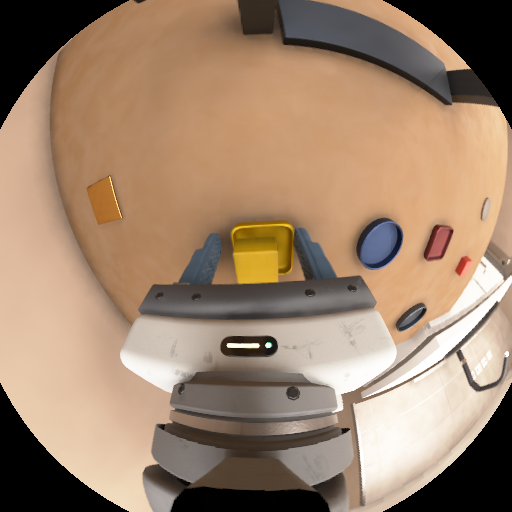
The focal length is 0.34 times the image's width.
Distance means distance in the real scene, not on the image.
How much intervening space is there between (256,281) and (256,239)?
40 millimetres

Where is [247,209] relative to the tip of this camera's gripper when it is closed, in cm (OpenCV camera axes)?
(-0.9, -2.8, -0.6)

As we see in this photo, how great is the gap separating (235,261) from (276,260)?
0.04 metres

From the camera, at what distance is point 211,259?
0.13 meters

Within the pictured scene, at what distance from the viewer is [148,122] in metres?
0.10

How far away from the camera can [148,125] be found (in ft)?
0.35

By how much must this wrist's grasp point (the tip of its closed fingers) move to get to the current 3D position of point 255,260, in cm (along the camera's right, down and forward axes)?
(-0.2, 2.0, -1.2)

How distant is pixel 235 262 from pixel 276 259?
3.6 cm

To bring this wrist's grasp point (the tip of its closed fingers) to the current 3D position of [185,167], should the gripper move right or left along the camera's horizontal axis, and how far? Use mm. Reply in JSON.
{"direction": "left", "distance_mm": 66}

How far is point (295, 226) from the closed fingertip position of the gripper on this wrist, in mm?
40

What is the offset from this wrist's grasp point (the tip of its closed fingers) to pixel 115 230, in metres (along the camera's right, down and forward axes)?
(-0.183, -0.017, 0.005)

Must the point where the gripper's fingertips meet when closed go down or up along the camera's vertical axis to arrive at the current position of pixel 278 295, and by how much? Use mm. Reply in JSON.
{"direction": "down", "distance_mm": 33}

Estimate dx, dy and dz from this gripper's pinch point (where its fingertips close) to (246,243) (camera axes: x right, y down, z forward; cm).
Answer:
(-1.0, 0.4, -0.3)

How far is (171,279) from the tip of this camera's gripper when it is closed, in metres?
0.13

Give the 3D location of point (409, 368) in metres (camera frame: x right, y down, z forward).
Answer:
(0.527, 0.386, 0.327)

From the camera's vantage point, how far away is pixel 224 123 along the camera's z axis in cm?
11.3

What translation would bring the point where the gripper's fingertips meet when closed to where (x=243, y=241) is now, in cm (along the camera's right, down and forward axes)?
(-1.3, 0.2, 0.0)

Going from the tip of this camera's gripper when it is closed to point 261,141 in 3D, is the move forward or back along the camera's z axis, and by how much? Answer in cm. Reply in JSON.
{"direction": "back", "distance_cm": 4.1}

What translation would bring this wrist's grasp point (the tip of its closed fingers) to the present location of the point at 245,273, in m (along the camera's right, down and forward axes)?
(-0.011, 0.032, -0.004)

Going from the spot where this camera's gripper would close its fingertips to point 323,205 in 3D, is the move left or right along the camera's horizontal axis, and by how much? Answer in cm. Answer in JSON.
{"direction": "right", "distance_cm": 6.4}
